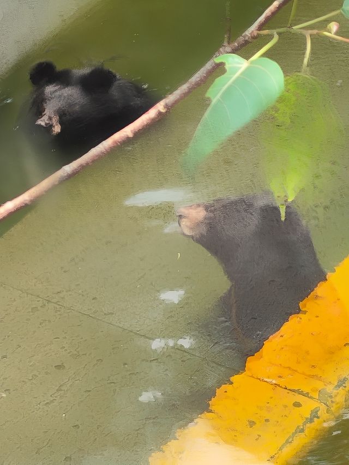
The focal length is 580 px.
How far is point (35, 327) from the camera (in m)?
0.74
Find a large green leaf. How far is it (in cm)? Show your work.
Pixel: (300, 137)
Edge pixels: (283, 202), (313, 78)
Apparent span = sqrt((313 - 283)^2 + (202 - 78)^2) = 128 px
Real span: about 12.0 cm
Depth = focal length * real span / apparent span = 580 * 12.0 / 128 = 54.4 cm
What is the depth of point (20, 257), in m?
0.76
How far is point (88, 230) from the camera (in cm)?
76.1
